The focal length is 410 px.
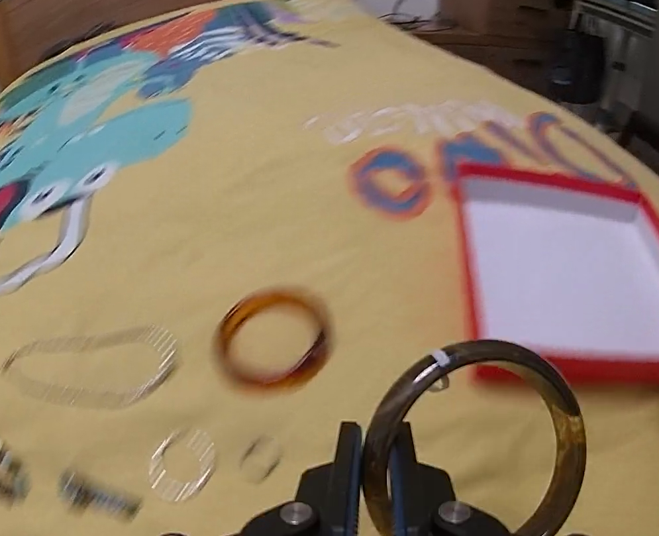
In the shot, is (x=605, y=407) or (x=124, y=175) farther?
(x=124, y=175)

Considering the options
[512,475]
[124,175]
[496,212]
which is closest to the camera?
[512,475]

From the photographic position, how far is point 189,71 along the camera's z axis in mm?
817

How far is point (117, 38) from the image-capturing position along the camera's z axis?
108.3 cm

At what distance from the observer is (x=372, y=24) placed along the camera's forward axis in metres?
1.087

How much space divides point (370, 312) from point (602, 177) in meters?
0.345

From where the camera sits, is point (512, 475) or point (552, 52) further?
point (552, 52)

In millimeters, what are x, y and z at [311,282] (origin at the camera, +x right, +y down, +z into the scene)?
(-13, 11, 301)

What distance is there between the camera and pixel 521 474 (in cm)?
19.0

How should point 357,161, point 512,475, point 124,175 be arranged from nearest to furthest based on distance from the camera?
point 512,475 < point 357,161 < point 124,175

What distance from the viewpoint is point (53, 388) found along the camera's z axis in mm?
253

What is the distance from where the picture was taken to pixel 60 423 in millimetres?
233

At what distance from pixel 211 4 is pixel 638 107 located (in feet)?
4.491

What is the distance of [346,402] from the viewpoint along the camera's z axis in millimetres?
232

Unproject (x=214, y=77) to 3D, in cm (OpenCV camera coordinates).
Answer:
(-23.8, -38.8, 73.7)

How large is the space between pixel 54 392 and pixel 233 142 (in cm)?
34.9

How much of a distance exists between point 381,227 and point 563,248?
0.537 feet

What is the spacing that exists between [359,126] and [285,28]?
2.573ft

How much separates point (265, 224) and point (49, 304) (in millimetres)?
220

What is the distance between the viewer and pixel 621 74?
1.358 metres

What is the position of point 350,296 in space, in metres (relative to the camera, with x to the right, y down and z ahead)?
(0.015, 0.020, 0.289)

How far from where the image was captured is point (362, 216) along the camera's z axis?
1.160 ft

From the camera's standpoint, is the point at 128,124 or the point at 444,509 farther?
the point at 128,124
